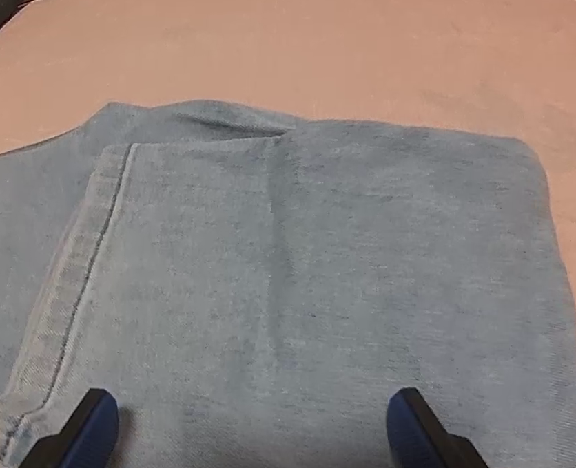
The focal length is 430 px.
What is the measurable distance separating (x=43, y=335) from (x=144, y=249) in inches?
2.17

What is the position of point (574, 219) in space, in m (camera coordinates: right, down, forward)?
(0.145, -0.012, 0.178)

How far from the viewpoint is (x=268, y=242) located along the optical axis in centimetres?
16.6

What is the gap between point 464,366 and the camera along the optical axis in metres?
0.13

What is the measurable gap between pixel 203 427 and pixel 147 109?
17.2cm

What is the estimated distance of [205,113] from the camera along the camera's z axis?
21.1 cm

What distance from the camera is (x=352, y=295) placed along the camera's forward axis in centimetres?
14.9

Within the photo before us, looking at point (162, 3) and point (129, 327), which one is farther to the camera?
point (162, 3)

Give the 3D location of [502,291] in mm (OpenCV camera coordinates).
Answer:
(83, 20, 147)

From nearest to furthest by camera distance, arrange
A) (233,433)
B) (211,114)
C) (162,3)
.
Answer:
(233,433) < (211,114) < (162,3)

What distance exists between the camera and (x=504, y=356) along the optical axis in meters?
0.13

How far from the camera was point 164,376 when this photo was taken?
5.22 inches

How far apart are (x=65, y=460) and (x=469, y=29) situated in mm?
417

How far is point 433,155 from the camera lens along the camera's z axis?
7.41 inches

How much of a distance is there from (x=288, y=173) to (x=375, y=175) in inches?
1.50

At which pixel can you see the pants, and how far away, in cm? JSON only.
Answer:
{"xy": [255, 301], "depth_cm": 15.1}

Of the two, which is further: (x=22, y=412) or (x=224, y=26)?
(x=224, y=26)

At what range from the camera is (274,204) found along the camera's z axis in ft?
0.58
